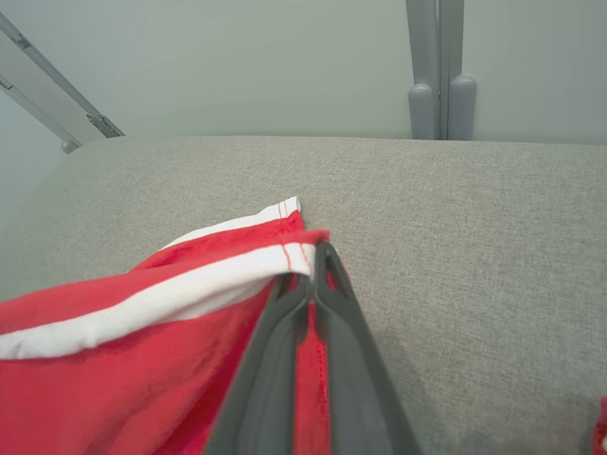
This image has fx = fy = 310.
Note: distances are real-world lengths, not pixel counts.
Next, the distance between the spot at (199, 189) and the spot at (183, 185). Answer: 0.026 metres
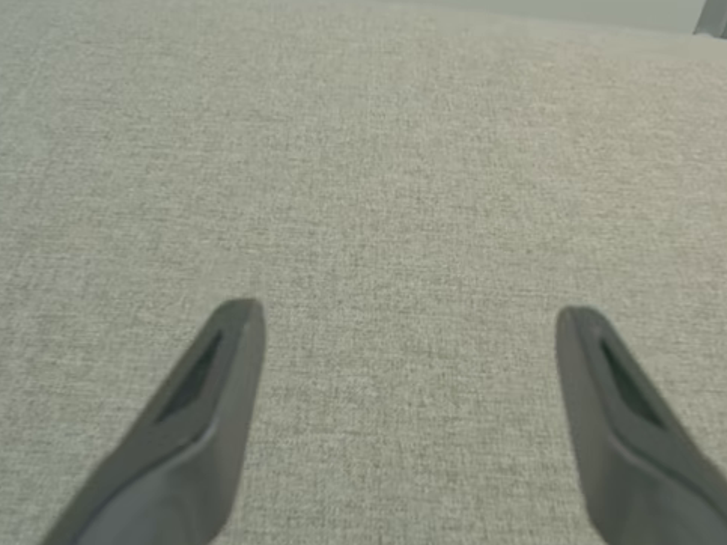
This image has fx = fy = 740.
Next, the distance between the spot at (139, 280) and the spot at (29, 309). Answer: 0.031 metres
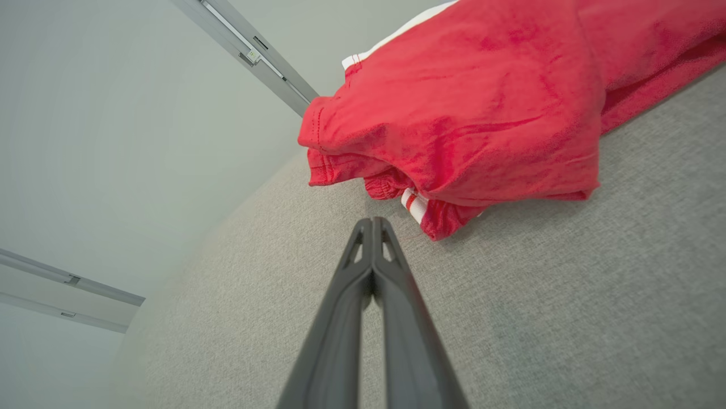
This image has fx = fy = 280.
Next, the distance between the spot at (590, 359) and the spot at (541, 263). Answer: 0.046 metres
